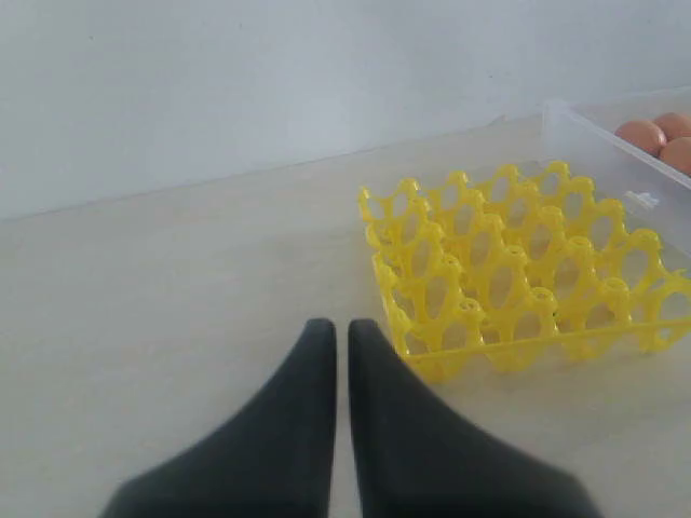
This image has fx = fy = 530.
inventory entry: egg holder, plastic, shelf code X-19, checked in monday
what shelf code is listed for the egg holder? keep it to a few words shelf code X-19
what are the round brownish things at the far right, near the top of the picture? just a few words they look like brown eggs
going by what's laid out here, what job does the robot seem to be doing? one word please sorting
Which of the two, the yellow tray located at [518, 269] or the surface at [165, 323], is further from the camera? surface at [165, 323]
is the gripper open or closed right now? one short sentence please the gripper looks nearly closed, with just a small gap between its fingers.
